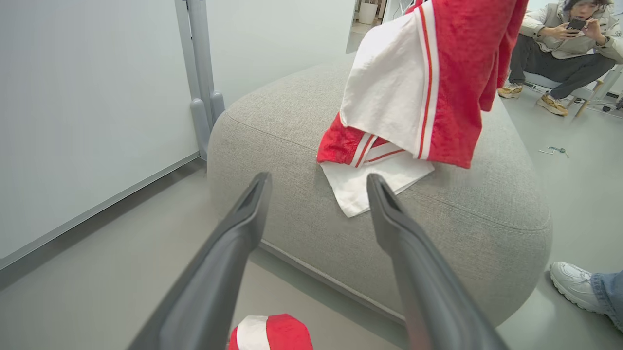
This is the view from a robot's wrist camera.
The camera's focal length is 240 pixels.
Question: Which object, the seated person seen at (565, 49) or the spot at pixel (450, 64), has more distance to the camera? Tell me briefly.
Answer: The seated person seen at (565, 49), by depth.

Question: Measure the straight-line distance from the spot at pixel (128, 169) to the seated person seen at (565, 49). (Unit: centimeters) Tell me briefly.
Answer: Best guess: 244.8 cm.

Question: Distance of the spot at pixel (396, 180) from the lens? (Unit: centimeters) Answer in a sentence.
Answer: The camera is 30.3 cm from the spot at pixel (396, 180).

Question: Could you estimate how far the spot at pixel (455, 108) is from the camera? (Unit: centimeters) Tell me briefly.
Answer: Approximately 24.8 cm.

